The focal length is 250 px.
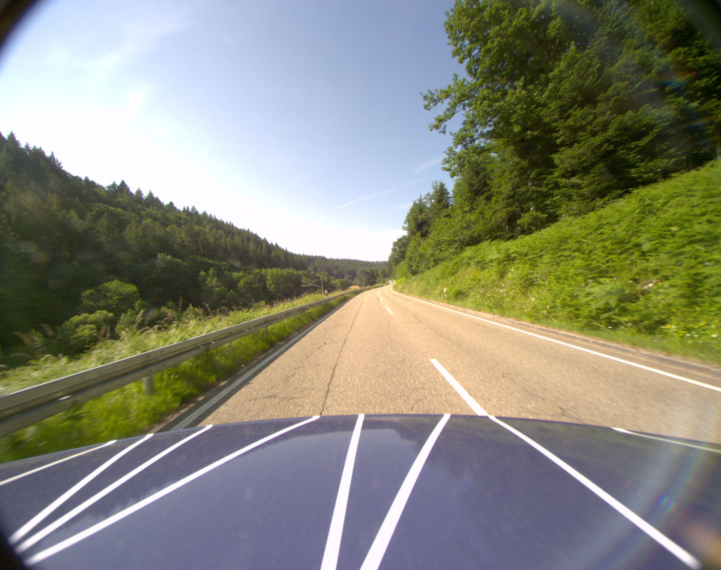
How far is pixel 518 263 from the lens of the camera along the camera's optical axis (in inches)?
503

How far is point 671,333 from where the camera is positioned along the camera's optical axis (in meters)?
5.27

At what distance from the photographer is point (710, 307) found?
4.93m

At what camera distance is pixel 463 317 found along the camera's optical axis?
449 inches

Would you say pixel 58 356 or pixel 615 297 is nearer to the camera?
pixel 615 297

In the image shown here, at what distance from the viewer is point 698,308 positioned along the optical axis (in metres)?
5.01

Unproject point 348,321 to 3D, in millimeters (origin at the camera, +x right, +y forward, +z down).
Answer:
(-612, 11751, 1559)

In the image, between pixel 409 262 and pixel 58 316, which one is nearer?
pixel 409 262

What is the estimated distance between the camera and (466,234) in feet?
83.8

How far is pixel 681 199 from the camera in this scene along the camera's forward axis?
7333 mm

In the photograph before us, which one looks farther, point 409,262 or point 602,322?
point 409,262

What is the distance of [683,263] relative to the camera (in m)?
5.66

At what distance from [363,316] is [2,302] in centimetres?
11061

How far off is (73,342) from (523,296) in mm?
92260

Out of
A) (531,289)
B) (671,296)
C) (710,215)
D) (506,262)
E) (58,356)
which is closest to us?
(671,296)

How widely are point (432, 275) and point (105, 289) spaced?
102802 millimetres

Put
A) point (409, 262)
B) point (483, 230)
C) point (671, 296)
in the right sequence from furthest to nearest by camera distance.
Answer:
1. point (409, 262)
2. point (483, 230)
3. point (671, 296)

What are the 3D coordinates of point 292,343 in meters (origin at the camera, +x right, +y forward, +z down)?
(-2.07, 7.57, 1.67)

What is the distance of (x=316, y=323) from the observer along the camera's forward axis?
11.6m

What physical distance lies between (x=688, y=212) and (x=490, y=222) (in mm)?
18910

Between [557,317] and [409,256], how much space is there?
139ft

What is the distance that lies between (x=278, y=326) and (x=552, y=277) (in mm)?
9586

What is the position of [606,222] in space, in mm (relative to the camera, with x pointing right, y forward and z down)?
(8852, 9161, -2352)
